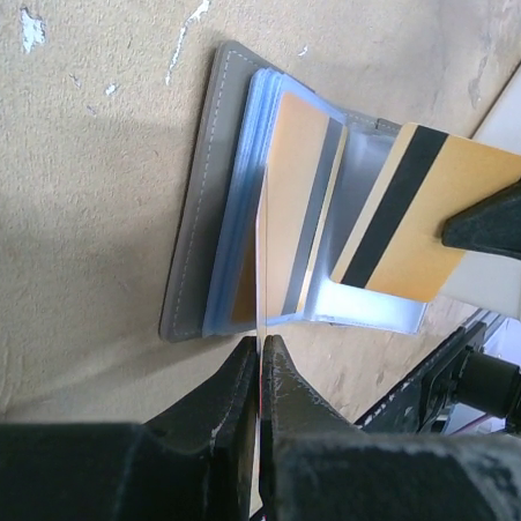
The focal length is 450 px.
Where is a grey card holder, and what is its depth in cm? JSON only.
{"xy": [236, 62], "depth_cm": 14.6}
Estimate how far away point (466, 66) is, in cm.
32.9
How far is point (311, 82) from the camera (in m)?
0.191
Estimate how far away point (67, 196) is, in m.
0.121
